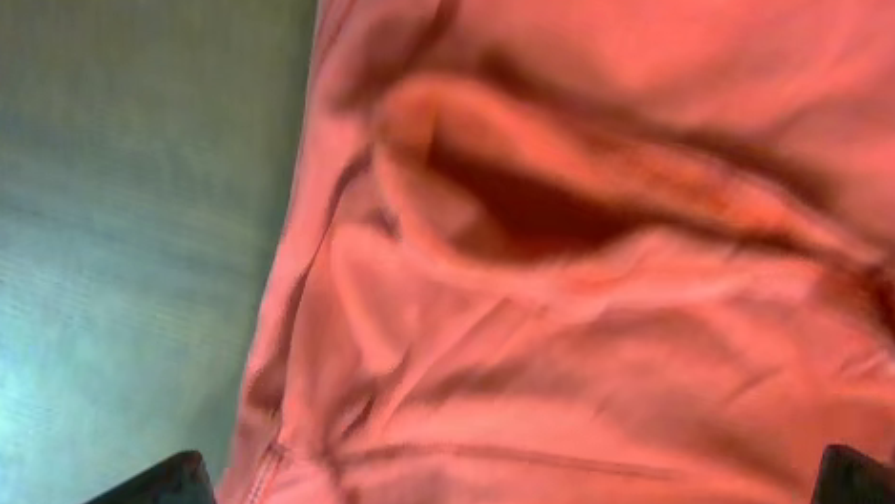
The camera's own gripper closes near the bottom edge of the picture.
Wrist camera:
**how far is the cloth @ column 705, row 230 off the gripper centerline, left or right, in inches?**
Around 2.3 inches right.

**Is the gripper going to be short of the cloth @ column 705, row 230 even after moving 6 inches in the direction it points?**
No

